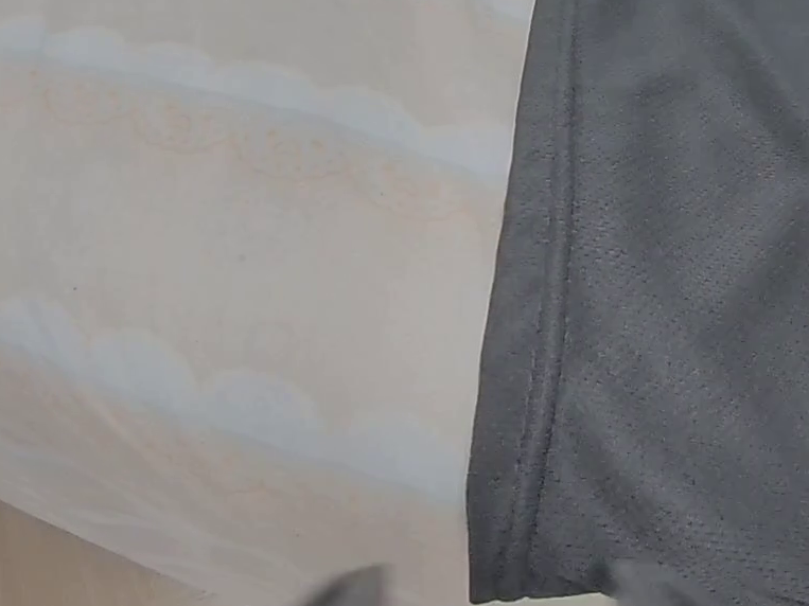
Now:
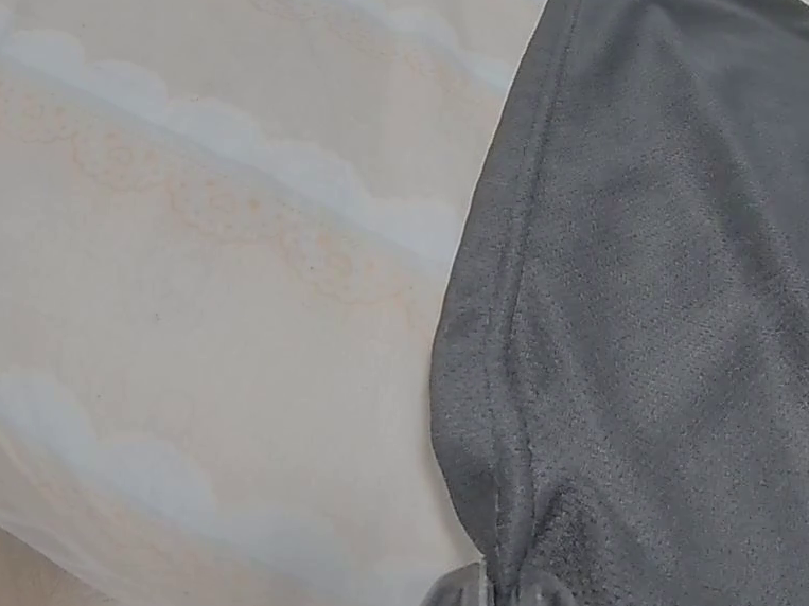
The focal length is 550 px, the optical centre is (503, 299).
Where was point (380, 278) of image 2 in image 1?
[446, 195]
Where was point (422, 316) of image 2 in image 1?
[492, 224]
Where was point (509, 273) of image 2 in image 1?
[566, 177]
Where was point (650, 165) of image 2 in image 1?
[678, 71]
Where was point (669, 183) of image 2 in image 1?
[699, 85]
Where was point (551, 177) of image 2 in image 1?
[587, 90]
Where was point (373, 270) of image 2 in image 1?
[439, 189]
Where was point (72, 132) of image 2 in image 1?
[128, 110]
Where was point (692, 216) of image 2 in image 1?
[726, 112]
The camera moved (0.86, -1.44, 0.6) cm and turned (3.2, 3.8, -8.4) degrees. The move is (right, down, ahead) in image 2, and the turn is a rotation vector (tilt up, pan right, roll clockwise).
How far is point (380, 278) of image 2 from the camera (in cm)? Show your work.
Match in image 1: (446, 195)
Lens distortion: small
With the camera's turn undone = (446, 195) rotated by (-3.2, -3.8, 8.4) degrees = (423, 216)
Disparity in y = 216 - 278 = -62 px
Pixels from centre = 216 - 299 = -83 px
Depth = (focal length * move down - pixels from centre * move ahead) / disparity = (550 * (-1.44) - (-83) * 0.6) / (-62) = (-792 - (-49.8)) / (-62) = -742.2 / (-62) = 12.0 cm
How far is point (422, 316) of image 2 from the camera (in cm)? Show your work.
Match in image 1: (492, 224)
Lens distortion: small
With the camera's turn undone = (492, 224) rotated by (-3.2, -3.8, 8.4) degrees = (465, 251)
Disparity in y = 251 - 316 = -65 px
Pixels from centre = 251 - 299 = -48 px
Depth = (focal length * move down - pixels from centre * move ahead) / disparity = (550 * (-1.44) - (-48) * 0.6) / (-65) = (-792 - (-28.8)) / (-65) = -763.2 / (-65) = 11.7 cm
